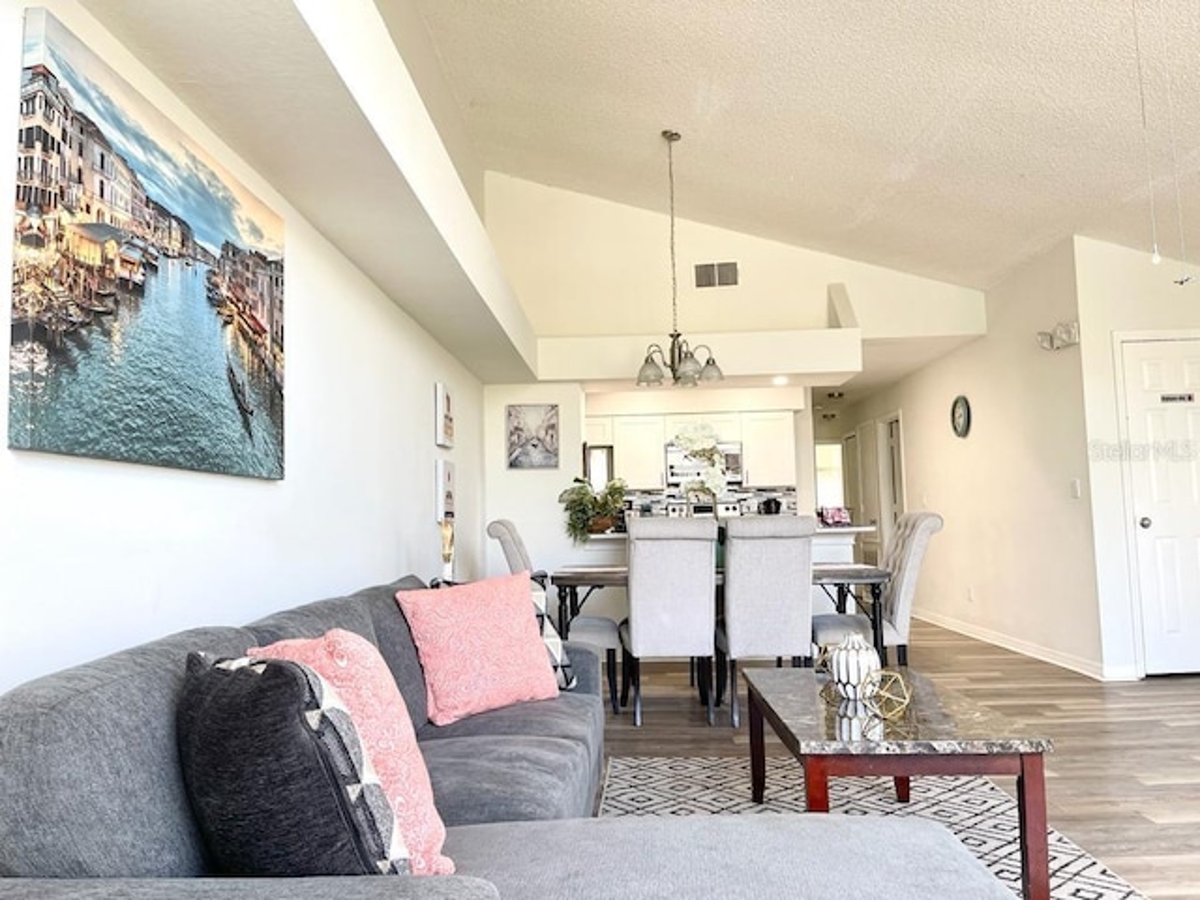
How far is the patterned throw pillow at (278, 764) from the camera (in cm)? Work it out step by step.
Opposite edges: (188, 655), (409, 870)
Actual size: about 39.7 cm
Apparent size = sqrt((409 - 188)^2 + (870 - 655)^2) = 308 px
Focal length: about 790 px
Depth = focal length * actual size / apparent size = 790 * 39.7 / 308 = 101.8 cm
